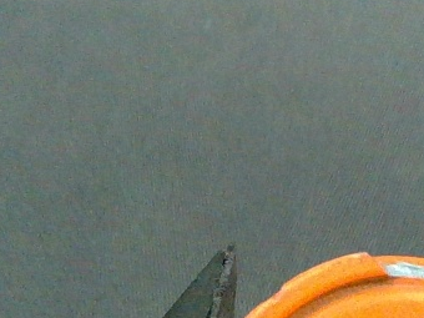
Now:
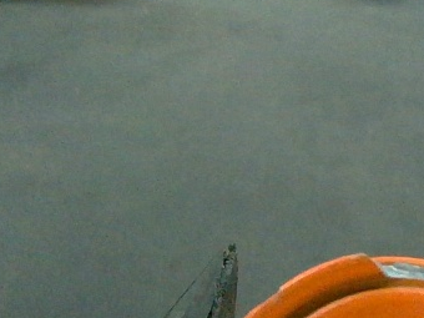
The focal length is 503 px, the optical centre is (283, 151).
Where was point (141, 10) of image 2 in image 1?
out of view
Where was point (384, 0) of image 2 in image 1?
out of view
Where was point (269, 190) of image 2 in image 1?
out of view
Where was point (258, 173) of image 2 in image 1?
[414, 124]
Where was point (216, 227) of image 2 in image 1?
hidden
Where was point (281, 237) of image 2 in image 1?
out of view
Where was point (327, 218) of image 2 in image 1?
out of view
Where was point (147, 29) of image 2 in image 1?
out of view
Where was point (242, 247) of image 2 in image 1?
out of view
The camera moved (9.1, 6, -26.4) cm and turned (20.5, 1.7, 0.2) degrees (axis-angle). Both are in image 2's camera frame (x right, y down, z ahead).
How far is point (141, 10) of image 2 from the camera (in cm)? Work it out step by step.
In image 1: out of view, so can't triangulate
Estimated depth ≈ 104.9 cm
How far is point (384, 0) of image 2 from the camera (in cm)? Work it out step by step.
In image 1: out of view, so can't triangulate
Estimated depth ≈ 117.6 cm
